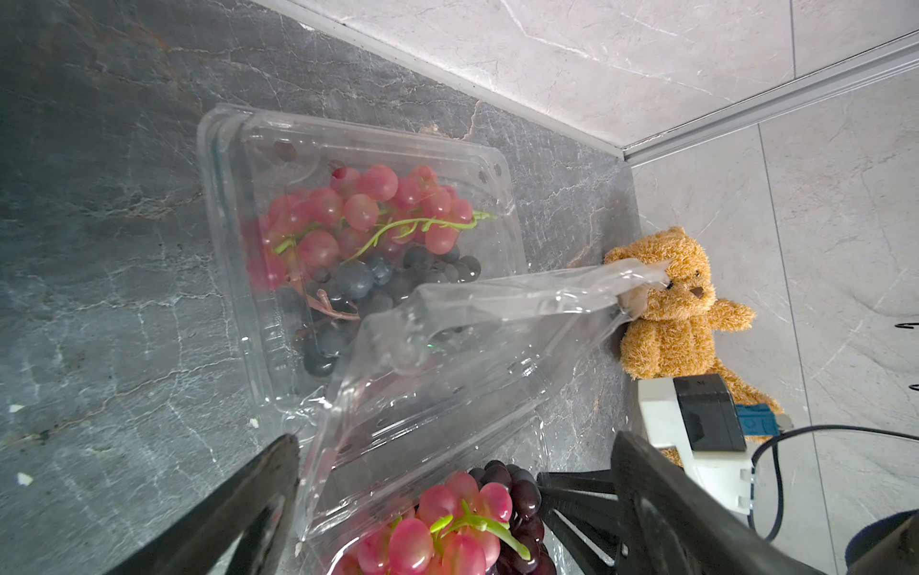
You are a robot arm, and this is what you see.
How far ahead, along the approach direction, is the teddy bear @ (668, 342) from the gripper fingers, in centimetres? 29 centimetres.
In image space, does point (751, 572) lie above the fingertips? No.
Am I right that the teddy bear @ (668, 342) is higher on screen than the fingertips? Yes.
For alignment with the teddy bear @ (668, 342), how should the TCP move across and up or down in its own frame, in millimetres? Right by 288 millimetres; down by 187 millimetres.
